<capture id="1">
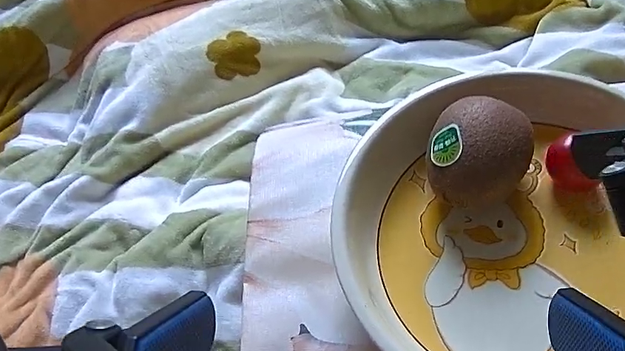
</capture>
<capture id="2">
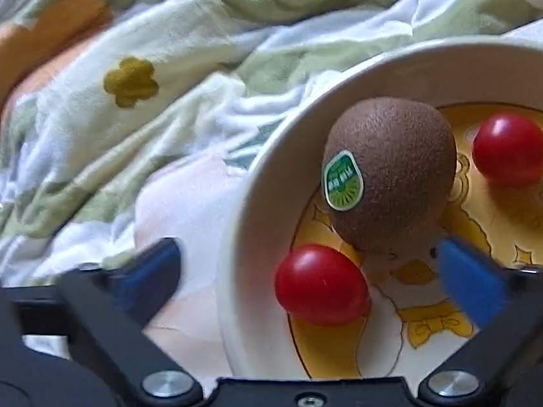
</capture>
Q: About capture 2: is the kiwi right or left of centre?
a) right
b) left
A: a
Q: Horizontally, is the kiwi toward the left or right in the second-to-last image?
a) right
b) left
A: a
